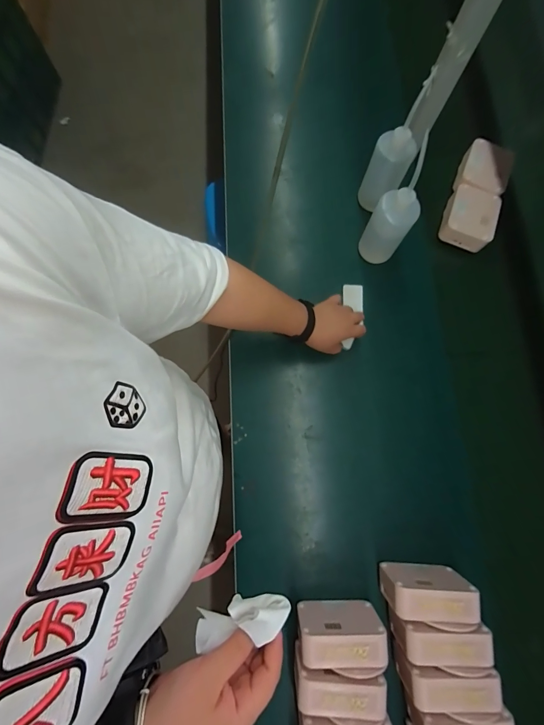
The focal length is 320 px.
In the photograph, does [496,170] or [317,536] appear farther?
[496,170]

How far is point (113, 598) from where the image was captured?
218 millimetres

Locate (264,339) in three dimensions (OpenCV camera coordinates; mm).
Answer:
(-16, -52, 743)

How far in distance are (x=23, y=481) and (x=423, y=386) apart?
2.297 ft

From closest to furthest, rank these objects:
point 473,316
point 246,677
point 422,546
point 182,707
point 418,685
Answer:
point 182,707 → point 246,677 → point 418,685 → point 422,546 → point 473,316

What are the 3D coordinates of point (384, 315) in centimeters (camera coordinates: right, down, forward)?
(24.4, -10.3, 70.6)

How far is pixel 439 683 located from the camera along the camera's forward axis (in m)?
0.459

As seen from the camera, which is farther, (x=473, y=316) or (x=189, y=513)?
(x=473, y=316)

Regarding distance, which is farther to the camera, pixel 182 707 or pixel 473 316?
pixel 473 316

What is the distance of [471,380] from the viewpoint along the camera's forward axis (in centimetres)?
66.8

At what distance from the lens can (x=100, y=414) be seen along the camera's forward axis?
19.9 cm

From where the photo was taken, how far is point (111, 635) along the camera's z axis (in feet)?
0.717

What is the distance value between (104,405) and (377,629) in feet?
1.734

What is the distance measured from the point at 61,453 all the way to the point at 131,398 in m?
0.054

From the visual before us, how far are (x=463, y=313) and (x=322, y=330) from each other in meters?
0.326

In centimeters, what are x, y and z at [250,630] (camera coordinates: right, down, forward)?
(-2.1, 25.9, 31.4)

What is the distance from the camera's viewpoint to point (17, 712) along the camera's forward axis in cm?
17.3

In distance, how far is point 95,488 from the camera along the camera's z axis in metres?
0.194

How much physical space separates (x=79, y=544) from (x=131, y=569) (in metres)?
0.052

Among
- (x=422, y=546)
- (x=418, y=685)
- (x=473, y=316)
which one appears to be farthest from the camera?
(x=473, y=316)

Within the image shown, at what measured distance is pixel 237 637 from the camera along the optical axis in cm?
31.2

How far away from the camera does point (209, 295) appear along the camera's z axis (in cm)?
36.5

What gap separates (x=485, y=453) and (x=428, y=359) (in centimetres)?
21.0
